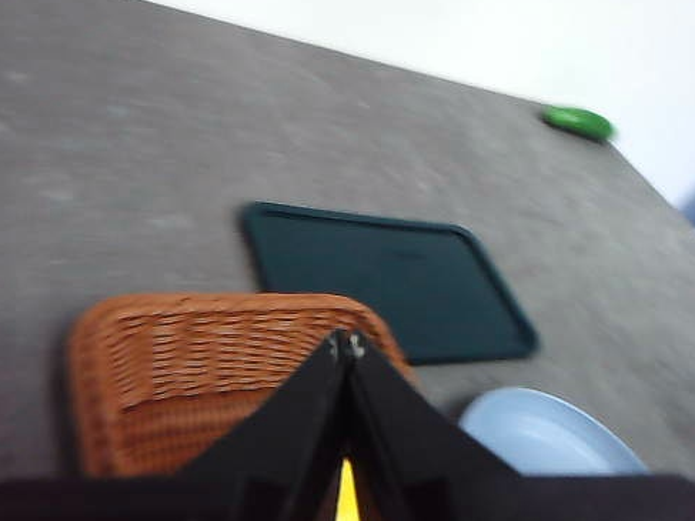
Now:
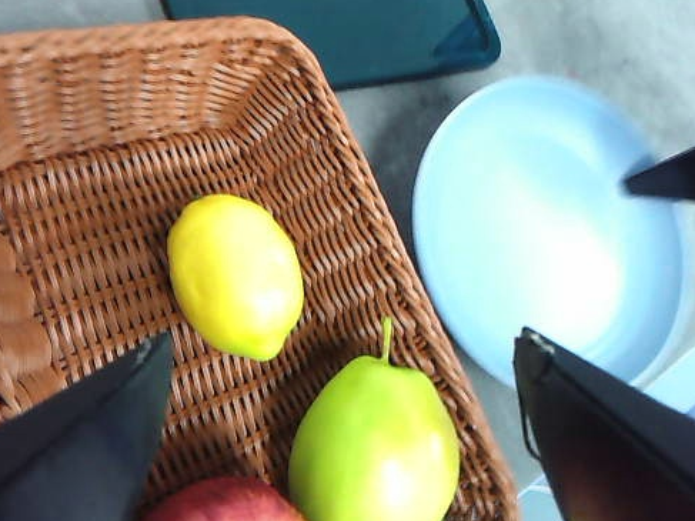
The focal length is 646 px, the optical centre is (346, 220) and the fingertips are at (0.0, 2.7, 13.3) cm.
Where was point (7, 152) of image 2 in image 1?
[139, 389]
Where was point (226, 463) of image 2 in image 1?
out of view
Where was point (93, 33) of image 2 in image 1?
[222, 297]
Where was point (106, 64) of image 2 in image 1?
[227, 321]
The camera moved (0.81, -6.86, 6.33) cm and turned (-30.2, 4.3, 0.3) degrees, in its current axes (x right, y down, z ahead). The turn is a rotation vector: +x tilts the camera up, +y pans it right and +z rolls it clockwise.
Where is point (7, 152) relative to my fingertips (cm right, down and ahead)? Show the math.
Same point in image 1: (139, 389)
Lens distortion: small
Corrected for the turn = (139, 389) rotated by (30.2, -4.3, -0.3) degrees = (82, 41)
Disparity in y = 41 − 152 = -111 px
Pixels from centre = 41 − 220 = -179 px
Depth = (focal length × move down − pixels from centre × move ahead) / disparity = (646 × (-6.86) − (-179) × 6.33) / (-111) = (-4431.56 − (-1133.07)) / (-111) = -3298.49 / (-111) = 29.7 cm
Right of the camera ≈ -15.4 cm
Down from the camera ≈ -3.1 cm
From the fingertips = (right, down, depth) − fingertips = (-15.4, -3.1, 29.7) − (0.0, 2.7, 13.3) = (-15.4, -5.8, 16.4) cm
Would the fingertips close on that exact spot? no
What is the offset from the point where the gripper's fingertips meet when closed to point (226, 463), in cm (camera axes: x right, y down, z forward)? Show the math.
Same point in image 1: out of view, so can't triangulate
Estimated depth ≈ 29.7 cm
Right of the camera = (x − centre x) × depth / focal length = (226 − 346) × 29.7 / 646 = -5.5 cm
Down from the camera = (y − centre y) × depth / focal length = (463 − 220) × 29.7 / 646 = 11.2 cm
From the fingertips = (right, down, depth) − fingertips = (-5.5, 11.2, 29.7) − (0.0, 2.7, 13.3) = (-5.5, 8.5, 16.4) cm
Would the fingertips close on that exact spot? no
